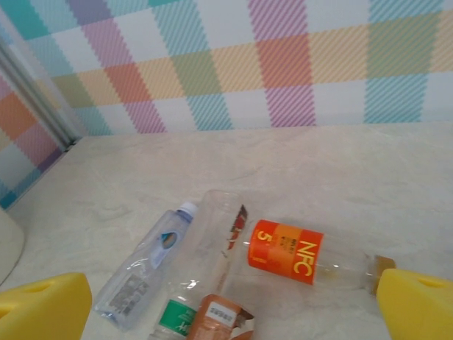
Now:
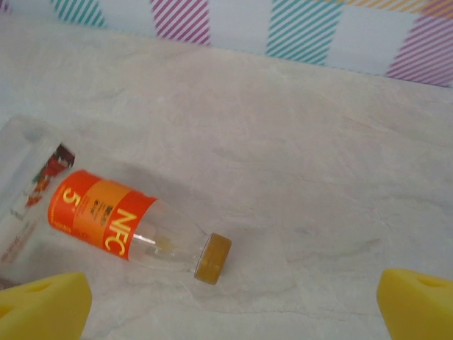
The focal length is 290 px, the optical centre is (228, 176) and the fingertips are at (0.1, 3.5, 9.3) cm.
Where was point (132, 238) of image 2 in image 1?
[316, 260]
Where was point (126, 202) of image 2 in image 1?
[304, 236]
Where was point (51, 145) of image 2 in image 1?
[237, 204]
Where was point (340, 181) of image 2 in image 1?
out of view
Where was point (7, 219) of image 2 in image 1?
[220, 259]
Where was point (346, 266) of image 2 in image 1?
out of view
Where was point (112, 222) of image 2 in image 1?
[298, 250]
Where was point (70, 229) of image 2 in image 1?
[265, 260]
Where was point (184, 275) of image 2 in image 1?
[357, 293]
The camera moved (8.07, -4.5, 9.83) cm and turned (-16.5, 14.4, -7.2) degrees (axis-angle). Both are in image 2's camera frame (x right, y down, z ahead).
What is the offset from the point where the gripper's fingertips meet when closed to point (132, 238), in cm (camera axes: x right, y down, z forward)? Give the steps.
Same point in image 1: (316, 260)
Lens distortion: small
Corrected for the turn = (316, 260) rotated by (16.5, -14.4, 7.2) degrees = (233, 178)
Disparity in x = 233 - 132 = 101 px
Pixels from centre = 233 - 228 = 5 px
Depth = (focal length · move right - pixels from centre · move ahead) / disparity = (290 · 8.07 - 5 · 9.83) / 101 = (2340.3 - 49.15) / 101 = 2291.15 / 101 = 22.7 cm
Right of the camera = (x - centre x) · depth / focal length = (132 - 228) · 22.7 / 290 = -7.5 cm
Down from the camera = (y - centre y) · depth / focal length = (238 - 176) · 22.7 / 290 = 4.9 cm
From the fingertips = (right, down, depth) - fingertips = (-7.5, 4.9, 22.7) - (0.1, 3.5, 9.3) = (-7.6, 1.4, 13.4) cm
Would the fingertips close on that exact spot? no
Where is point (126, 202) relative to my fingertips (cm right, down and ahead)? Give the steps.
Same point in image 1: (304, 236)
Lens distortion: small
Corrected for the turn = (304, 236) rotated by (16.5, -14.4, 7.2) degrees = (226, 155)
Disparity in x = 226 - 126 = 100 px
Pixels from centre = 226 - 228 = -2 px
Depth = (focal length · move right - pixels from centre · move ahead) / disparity = (290 · 8.07 - (-2) · 9.83) / 100 = (2340.3 - (-19.66)) / 100 = 2359.96 / 100 = 23.6 cm
Right of the camera = (x - centre x) · depth / focal length = (126 - 228) · 23.6 / 290 = -8.3 cm
Down from the camera = (y - centre y) · depth / focal length = (202 - 176) · 23.6 / 290 = 2.1 cm
From the fingertips = (right, down, depth) - fingertips = (-8.3, 2.1, 23.6) - (0.1, 3.5, 9.3) = (-8.4, -1.4, 14.3) cm
Would the fingertips close on that exact spot? no
